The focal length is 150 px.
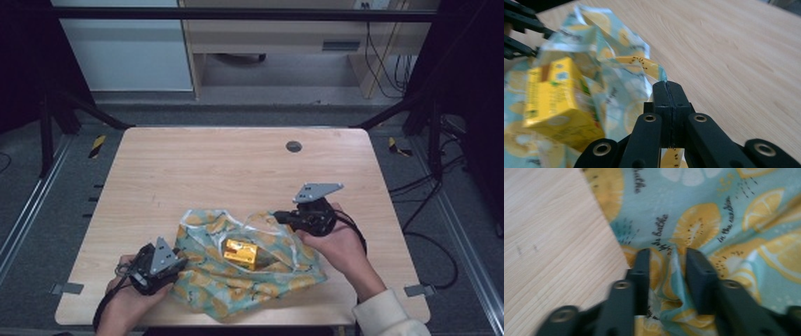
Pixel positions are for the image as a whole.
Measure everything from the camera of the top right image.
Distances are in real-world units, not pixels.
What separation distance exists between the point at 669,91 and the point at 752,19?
370 mm

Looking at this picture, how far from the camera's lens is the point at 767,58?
0.279 metres

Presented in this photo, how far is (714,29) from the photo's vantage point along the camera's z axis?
336 millimetres

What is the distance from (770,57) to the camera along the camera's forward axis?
0.280 metres

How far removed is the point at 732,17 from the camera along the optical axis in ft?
1.179

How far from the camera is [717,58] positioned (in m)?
0.286

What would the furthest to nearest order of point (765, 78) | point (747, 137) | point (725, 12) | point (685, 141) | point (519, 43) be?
1. point (725, 12)
2. point (765, 78)
3. point (519, 43)
4. point (747, 137)
5. point (685, 141)

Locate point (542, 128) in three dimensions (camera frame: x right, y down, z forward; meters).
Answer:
(-0.091, 0.037, 0.126)

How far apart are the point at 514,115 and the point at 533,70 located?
0.078 meters

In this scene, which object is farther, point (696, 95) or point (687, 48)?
point (687, 48)

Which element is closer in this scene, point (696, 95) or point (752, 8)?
point (696, 95)

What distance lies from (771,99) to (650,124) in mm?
248

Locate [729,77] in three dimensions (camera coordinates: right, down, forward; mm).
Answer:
(133, -11, 260)

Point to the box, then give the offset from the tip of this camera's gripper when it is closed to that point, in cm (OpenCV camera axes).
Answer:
[556,95], offset (-9.0, 0.3, 1.7)

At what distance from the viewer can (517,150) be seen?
0.549 ft

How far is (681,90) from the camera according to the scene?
0.324ft

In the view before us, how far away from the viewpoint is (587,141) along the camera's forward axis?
0.590 feet

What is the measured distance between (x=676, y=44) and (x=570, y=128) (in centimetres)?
24.7
